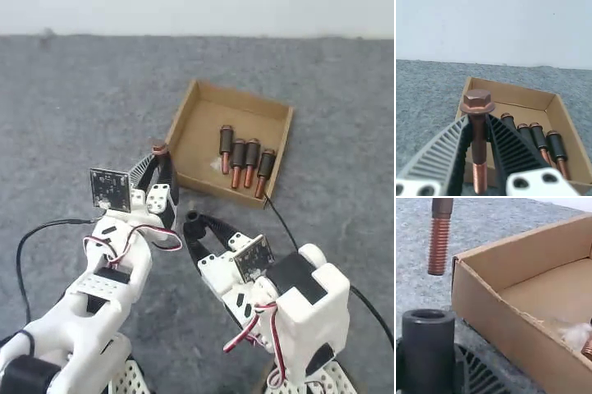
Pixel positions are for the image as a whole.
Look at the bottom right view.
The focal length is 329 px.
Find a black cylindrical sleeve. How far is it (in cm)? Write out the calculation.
Position in the image: (427, 377)
Edges: (404, 364), (454, 365)
Size in the image = √((454 - 404)² + (365 - 364)²) = 50 px
Real size ≈ 1.8 cm
Distance from the camera = focal length × real size / size in the image = 329 × 1.8 / 50 = 11.8 cm
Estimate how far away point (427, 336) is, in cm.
11.2
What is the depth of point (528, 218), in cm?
42.5
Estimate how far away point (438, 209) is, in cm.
12.6
